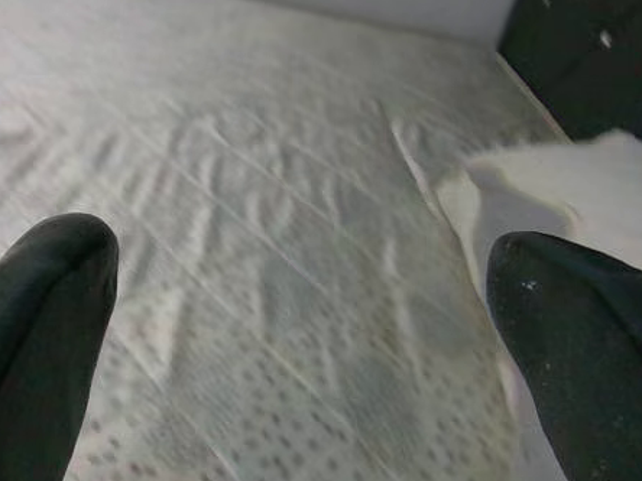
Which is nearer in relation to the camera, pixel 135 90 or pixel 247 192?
pixel 247 192

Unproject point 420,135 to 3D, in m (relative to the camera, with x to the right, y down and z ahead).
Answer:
(0.150, -0.161, 0.898)

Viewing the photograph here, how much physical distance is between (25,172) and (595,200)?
55.1cm

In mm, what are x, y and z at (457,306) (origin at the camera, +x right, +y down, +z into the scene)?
(135, 65, 598)

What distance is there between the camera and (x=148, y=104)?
76.8 centimetres

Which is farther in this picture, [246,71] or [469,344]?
[246,71]

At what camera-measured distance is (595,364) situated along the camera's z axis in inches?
3.00

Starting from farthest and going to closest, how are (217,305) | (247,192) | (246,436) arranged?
(247,192) > (217,305) > (246,436)

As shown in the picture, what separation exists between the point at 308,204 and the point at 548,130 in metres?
0.546

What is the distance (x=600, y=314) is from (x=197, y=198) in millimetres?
579

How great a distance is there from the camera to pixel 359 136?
84.6 cm

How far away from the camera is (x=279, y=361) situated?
0.478 meters

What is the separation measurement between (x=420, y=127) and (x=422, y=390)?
519 mm

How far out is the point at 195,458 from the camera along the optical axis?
0.392 m

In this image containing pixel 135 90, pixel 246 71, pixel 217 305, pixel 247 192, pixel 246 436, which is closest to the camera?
pixel 246 436

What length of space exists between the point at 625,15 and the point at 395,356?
712 mm

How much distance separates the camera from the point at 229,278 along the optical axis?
21.26 inches

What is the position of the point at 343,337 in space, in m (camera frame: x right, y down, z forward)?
(0.019, 0.084, 0.520)

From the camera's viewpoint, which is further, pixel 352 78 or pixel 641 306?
pixel 352 78

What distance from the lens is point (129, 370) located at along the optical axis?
0.432 metres

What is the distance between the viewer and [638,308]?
0.073 metres

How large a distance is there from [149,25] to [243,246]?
61.8 centimetres

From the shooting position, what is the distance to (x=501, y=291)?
4.02 inches
